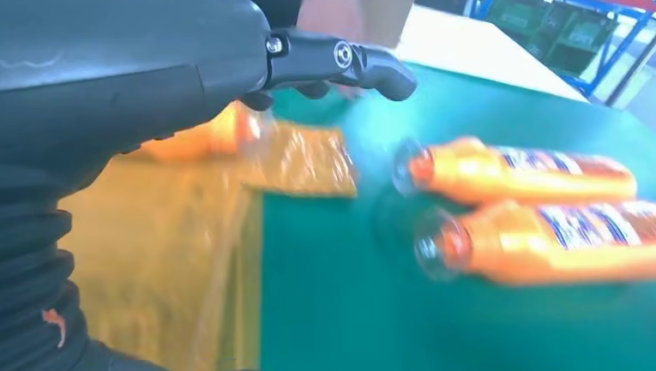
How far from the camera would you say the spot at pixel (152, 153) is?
The depth is 367 mm.
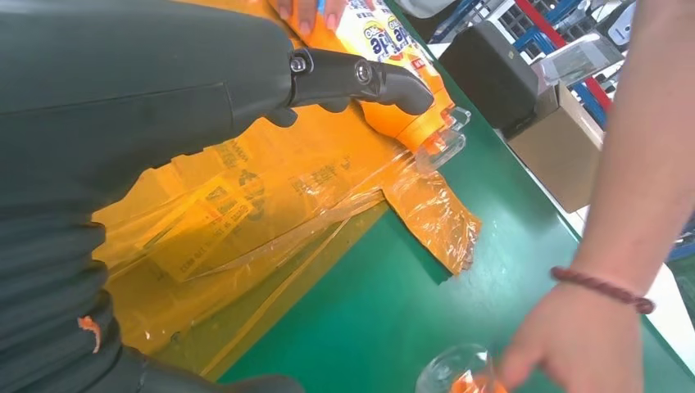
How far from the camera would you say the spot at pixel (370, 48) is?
The depth is 384 mm.
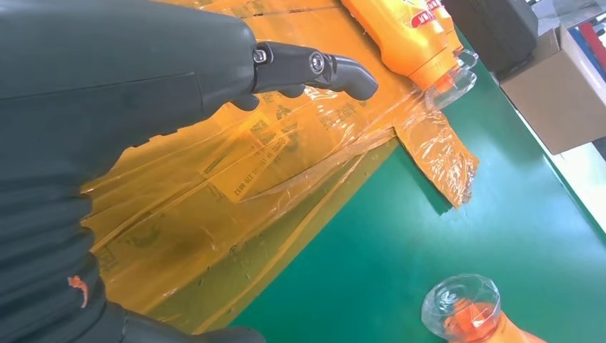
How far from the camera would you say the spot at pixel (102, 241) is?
The depth is 146 mm.
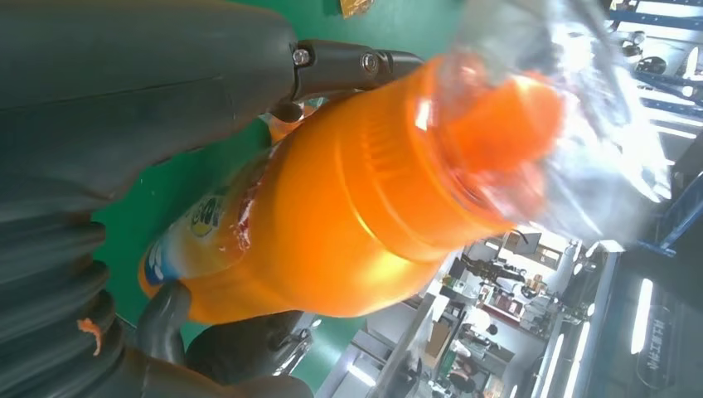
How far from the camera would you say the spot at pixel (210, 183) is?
The depth is 314 mm.
